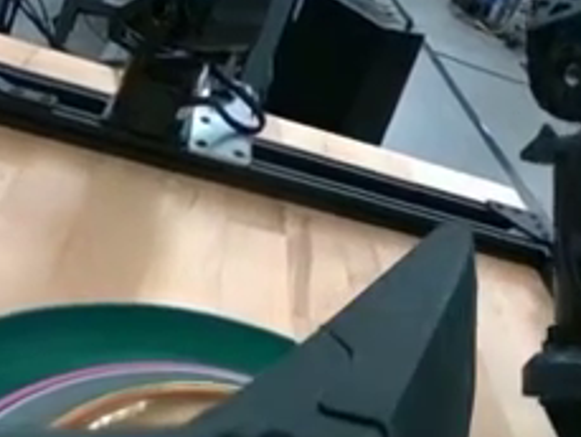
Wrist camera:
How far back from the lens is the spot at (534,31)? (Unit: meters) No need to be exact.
0.46 meters.

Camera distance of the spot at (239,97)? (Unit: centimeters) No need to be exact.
79 centimeters.

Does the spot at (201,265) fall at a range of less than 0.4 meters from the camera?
No.

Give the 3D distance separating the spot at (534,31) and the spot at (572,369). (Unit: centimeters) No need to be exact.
19 centimeters.

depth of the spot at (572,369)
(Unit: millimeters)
395 millimeters.

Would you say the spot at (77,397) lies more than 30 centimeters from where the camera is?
Yes.

